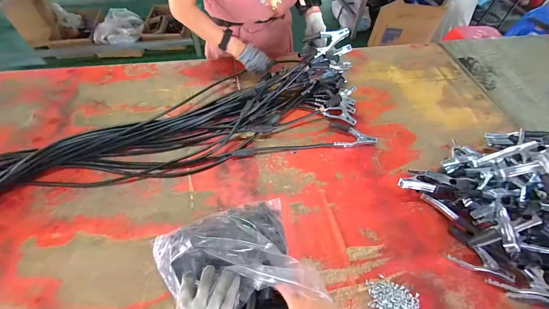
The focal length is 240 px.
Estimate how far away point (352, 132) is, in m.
0.746
